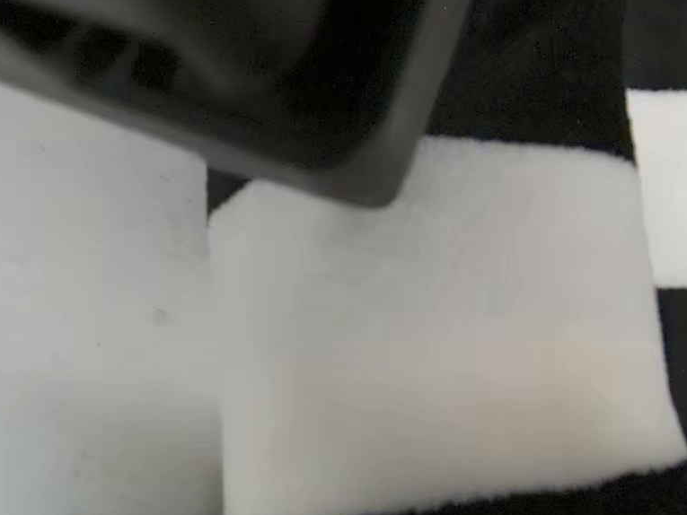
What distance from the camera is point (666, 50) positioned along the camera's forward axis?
203mm

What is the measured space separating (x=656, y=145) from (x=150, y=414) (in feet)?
0.555

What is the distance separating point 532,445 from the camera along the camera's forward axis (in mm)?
95

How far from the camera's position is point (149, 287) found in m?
0.139

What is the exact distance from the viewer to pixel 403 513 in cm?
9.3

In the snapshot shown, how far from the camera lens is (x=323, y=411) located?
9.5 centimetres

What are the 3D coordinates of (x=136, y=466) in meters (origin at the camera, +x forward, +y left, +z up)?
(0.129, 0.045, -0.042)

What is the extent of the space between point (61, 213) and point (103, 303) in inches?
0.85

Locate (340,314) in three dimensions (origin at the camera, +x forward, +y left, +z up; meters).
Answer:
(0.097, 0.001, -0.009)

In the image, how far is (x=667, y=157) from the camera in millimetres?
195

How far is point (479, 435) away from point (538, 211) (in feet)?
0.120

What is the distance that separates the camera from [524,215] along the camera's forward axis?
0.103 m

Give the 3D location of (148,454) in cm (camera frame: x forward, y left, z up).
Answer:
(13.0, 4.3, -4.0)

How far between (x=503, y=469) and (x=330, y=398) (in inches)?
1.13

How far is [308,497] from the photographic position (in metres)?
0.094

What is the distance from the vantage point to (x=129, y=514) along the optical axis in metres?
0.126
